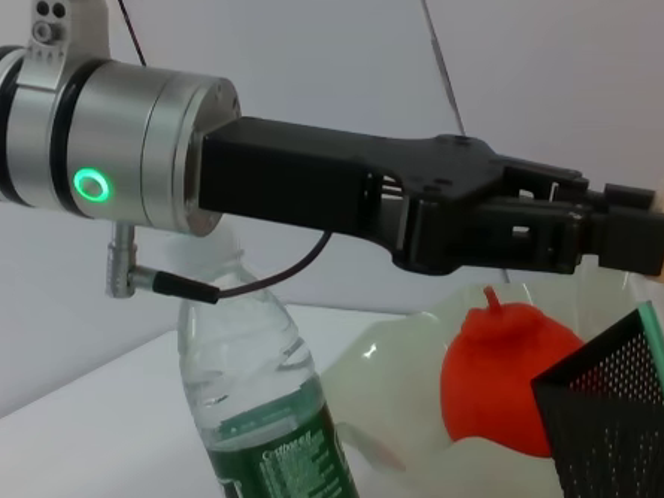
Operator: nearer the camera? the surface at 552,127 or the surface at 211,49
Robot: The surface at 552,127
